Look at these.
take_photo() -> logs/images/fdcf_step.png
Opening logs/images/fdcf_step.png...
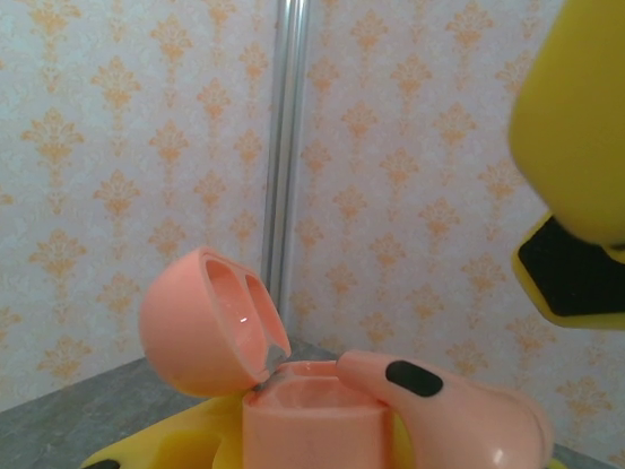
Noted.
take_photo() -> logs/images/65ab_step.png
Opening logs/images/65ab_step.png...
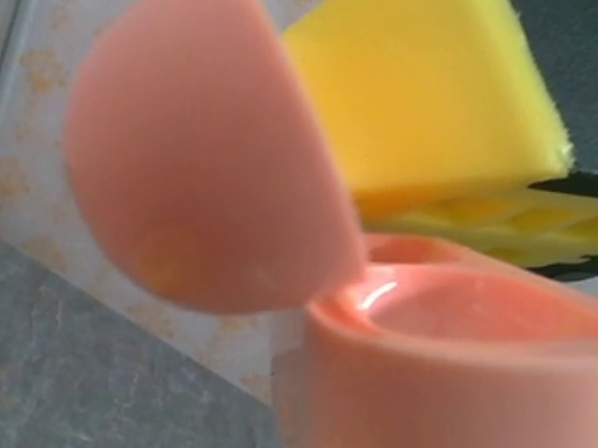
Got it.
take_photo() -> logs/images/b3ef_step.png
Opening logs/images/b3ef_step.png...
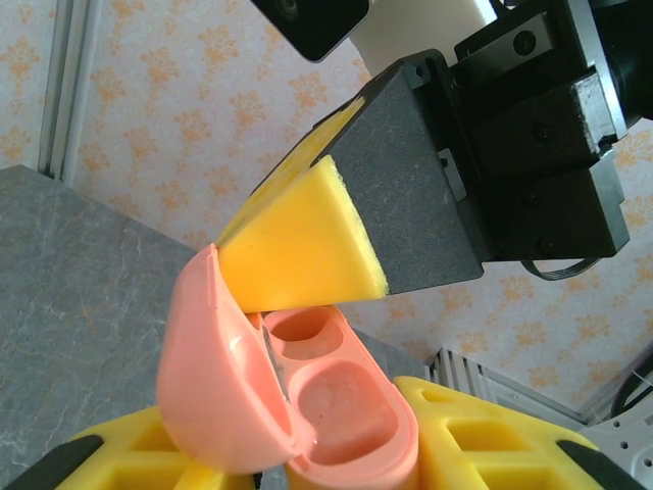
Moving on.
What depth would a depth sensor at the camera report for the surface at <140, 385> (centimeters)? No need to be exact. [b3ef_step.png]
Around 40 centimetres
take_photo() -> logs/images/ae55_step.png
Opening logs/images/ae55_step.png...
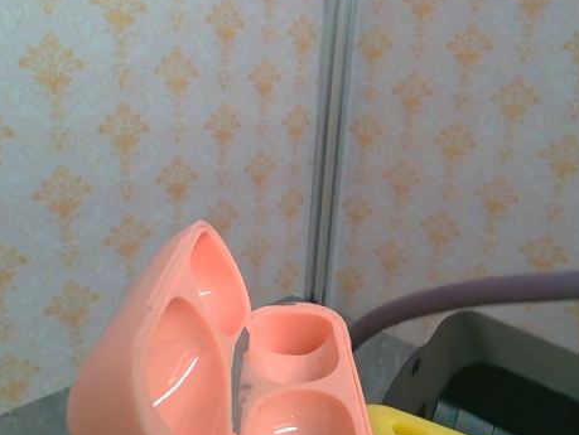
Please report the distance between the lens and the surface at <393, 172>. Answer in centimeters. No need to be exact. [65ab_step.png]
Around 8 centimetres
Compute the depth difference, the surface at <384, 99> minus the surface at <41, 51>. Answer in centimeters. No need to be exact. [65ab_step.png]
Around -57 centimetres
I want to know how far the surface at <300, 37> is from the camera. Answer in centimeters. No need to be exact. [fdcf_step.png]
Around 68 centimetres
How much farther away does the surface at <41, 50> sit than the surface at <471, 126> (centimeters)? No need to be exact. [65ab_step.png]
Around 57 centimetres
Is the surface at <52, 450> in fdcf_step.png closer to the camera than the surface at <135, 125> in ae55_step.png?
Yes
